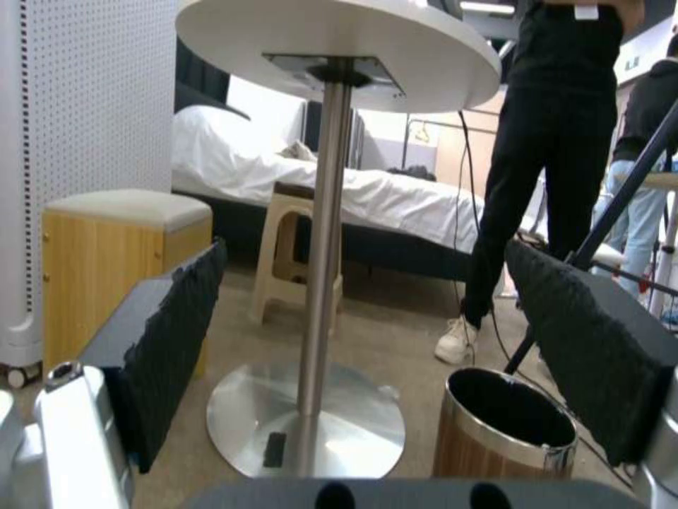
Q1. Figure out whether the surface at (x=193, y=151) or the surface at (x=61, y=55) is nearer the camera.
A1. The surface at (x=61, y=55).

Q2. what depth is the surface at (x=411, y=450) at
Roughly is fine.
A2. 92 centimeters.

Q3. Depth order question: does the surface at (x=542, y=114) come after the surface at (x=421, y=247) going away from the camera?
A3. Nope.

